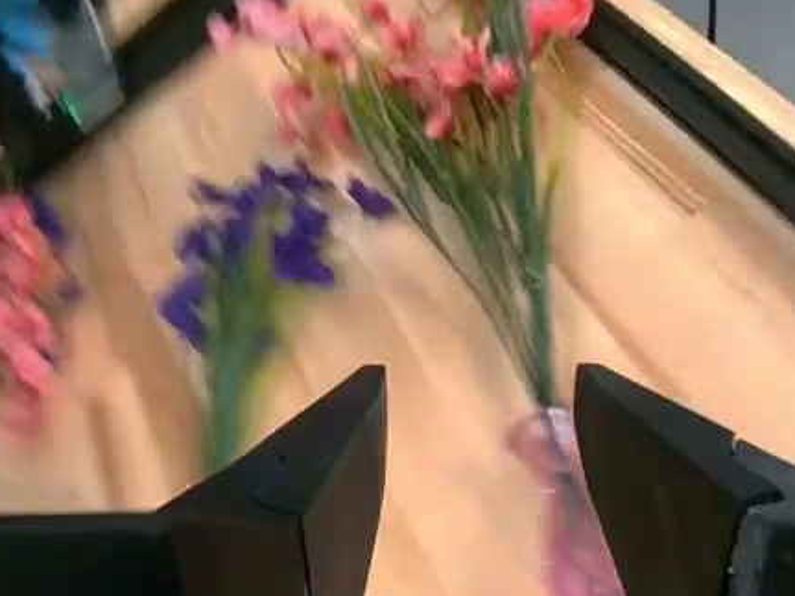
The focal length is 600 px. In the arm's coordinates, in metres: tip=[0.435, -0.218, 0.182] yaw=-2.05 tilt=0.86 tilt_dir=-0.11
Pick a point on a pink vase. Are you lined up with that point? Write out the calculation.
Pink vase: at (556, 508)
Spot straight below the gripper: (615, 487)
Error right in the image: about -0.028 m
Error up in the image: about -0.008 m
Image right, in the arm's axes = (cos(yaw), sin(yaw)) = (cos(-2.05), sin(-2.05)) = (-0.461, -0.887)
Image up, in the arm's axes = (-sin(yaw), cos(yaw)) = (0.887, -0.461)
Move = error right * image right + error up * image up = -0.028 * (-0.461, -0.887) + (-0.008) * (0.887, -0.461) = (0.006, 0.029) m
Target = tip + move = (0.435, -0.218) + (0.006, 0.029) = (0.441, -0.189) m
Length of the move = sqrt(0.006^2 + 0.029^2) = 0.030 m
Lined up (within 0.02 m)? 0.030 >= 0.02, so no
